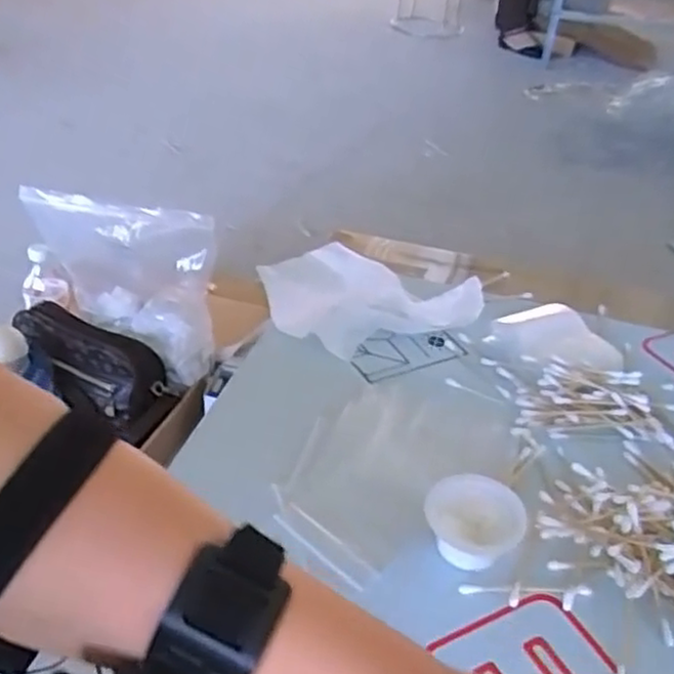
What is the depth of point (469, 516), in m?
0.39
